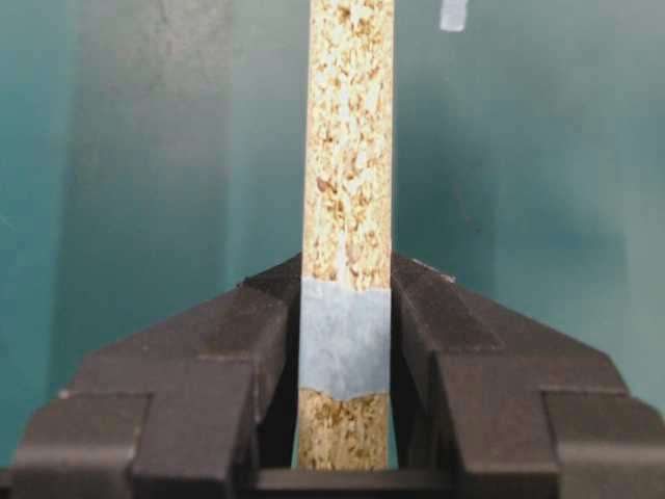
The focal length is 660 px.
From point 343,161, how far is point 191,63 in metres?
0.151

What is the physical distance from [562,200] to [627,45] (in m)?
0.064

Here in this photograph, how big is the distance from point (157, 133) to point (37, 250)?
0.060 metres

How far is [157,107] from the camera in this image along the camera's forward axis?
0.805 feet

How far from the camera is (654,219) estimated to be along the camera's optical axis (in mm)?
217

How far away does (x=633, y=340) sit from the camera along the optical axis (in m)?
0.211

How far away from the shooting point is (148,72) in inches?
9.78

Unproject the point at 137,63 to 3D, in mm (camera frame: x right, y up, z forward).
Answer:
(-69, 69, 249)

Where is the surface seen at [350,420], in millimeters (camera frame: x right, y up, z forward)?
(5, -29, 111)

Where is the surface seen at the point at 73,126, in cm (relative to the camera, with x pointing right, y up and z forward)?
(-9.2, 4.4, 24.6)

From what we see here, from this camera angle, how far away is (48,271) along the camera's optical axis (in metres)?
0.235

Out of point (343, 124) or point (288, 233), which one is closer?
point (343, 124)

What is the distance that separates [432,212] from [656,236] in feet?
0.239

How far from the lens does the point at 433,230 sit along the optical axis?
0.749 ft

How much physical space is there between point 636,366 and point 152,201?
17.3 centimetres

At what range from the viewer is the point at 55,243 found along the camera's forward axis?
23.7 centimetres

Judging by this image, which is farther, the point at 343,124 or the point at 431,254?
the point at 431,254

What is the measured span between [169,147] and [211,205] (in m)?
0.028

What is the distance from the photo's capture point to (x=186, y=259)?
232 mm

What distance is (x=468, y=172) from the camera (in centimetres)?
23.0

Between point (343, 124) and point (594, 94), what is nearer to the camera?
point (343, 124)
